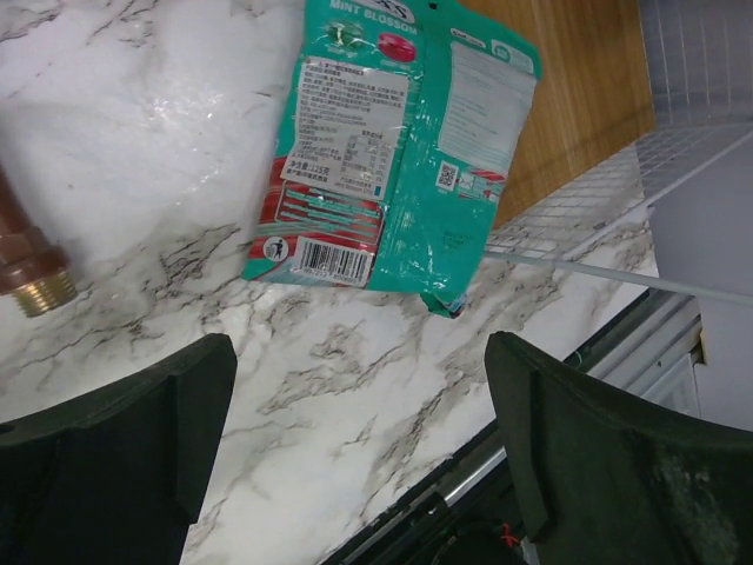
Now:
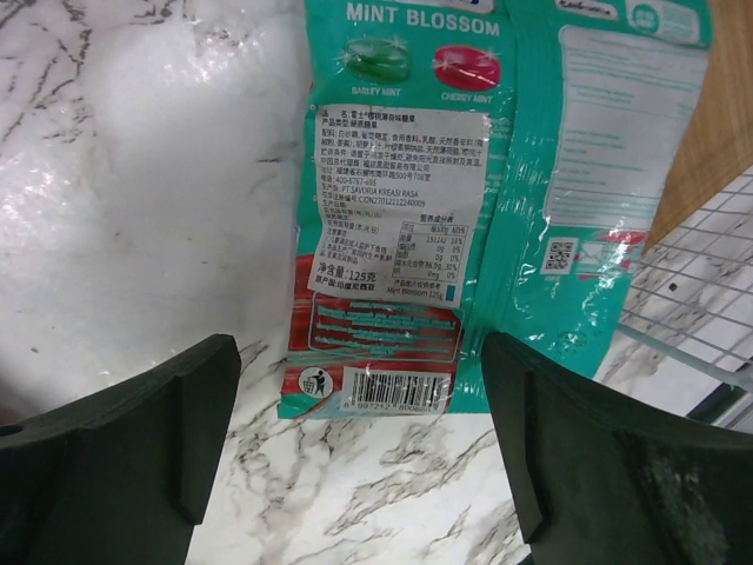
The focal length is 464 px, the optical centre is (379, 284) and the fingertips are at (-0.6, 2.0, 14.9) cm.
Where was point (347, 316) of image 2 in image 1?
[306, 198]
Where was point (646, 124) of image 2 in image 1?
[500, 105]
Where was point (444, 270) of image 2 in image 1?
[374, 174]
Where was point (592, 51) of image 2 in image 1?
[469, 57]
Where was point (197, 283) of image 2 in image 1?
[198, 166]
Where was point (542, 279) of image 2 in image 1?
[436, 190]
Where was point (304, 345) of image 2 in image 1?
[271, 219]
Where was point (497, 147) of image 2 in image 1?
[411, 98]
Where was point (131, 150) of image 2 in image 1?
[174, 63]
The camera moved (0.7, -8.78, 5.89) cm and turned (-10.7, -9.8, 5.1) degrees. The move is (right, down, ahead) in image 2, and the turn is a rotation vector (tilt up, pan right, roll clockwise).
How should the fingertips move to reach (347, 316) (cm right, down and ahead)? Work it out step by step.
Same point in image 1: (306, 198)
Lens distortion: small
Corrected for the turn = (306, 198) rotated by (10.7, 9.8, -5.1) degrees = (373, 110)
Disparity in y = 110 − 316 = -206 px
Pixels from centre = 110 − 284 = -174 px
Depth = (focal length × move down − pixels from centre × move ahead) / disparity = (464 × (-8.78) − (-174) × 5.89) / (-206) = (-4073.92 − (-1024.86)) / (-206) = -3049.06 / (-206) = 14.8 cm
Right of the camera = (x − centre x) × depth / focal length = (347 − 379) × 14.8 / 464 = -1.0 cm
Down from the camera = (y − centre y) × depth / focal length = (316 − 284) × 14.8 / 464 = 1.0 cm
From the fingertips = (right, down, depth) − fingertips = (-1.0, 1.0, 14.8) − (-0.6, 2.0, 14.9) = (-0.4, -1.0, -0.1) cm
If I closed now, would that point be between the fingertips? maybe
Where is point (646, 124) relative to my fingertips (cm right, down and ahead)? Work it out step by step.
Same point in image 1: (500, 105)
Lens distortion: small
Corrected for the turn = (500, 105) rotated by (10.7, 9.8, -5.1) degrees = (584, -36)
Disparity in y = -36 − 124 = -160 px
Pixels from centre = -36 − 284 = -320 px
Depth = (focal length × move down − pixels from centre × move ahead) / disparity = (464 × (-8.78) − (-320) × 5.89) / (-160) = (-4073.92 − (-1884.8)) / (-160) = -2189.12 / (-160) = 13.7 cm
Right of the camera = (x − centre x) × depth / focal length = (646 − 379) × 13.7 / 464 = 7.9 cm
Down from the camera = (y − centre y) × depth / focal length = (124 − 284) × 13.7 / 464 = -4.7 cm
From the fingertips = (right, down, depth) − fingertips = (7.9, -4.7, 13.7) − (-0.6, 2.0, 14.9) = (8.5, -6.7, -1.2) cm
If I closed now, would that point be between the fingertips? no
